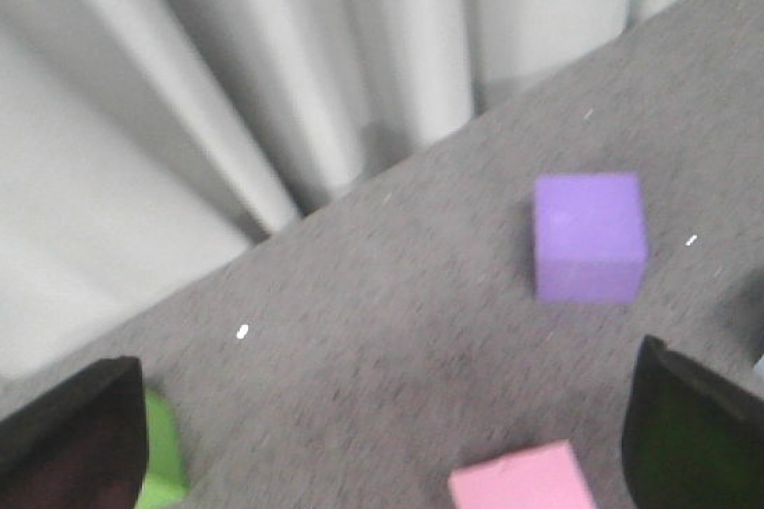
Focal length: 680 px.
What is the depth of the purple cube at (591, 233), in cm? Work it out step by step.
Real span ≈ 7.9 cm
Endpoints: (591, 175), (591, 301)
Span in pixels = 301 − 175 = 126 px
Distance from the camera = focal length × real span / span in pixels = 680 × 7.9 / 126 = 42.6 cm
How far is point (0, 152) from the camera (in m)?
0.347
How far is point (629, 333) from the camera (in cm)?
42.3
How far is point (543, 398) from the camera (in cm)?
41.1
